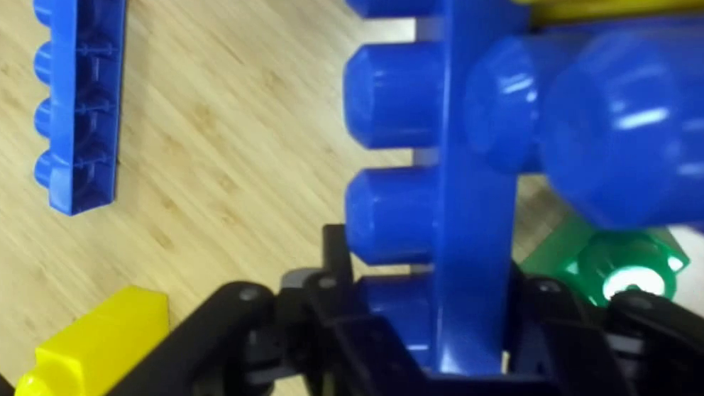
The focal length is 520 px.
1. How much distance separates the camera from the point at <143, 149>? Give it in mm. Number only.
297
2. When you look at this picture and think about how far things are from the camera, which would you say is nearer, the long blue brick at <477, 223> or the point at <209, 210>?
long blue brick at <477, 223>
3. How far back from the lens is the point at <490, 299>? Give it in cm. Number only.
12.8
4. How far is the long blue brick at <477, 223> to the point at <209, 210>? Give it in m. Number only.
0.209
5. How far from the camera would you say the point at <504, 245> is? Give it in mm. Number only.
123
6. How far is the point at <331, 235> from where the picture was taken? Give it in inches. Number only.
6.2
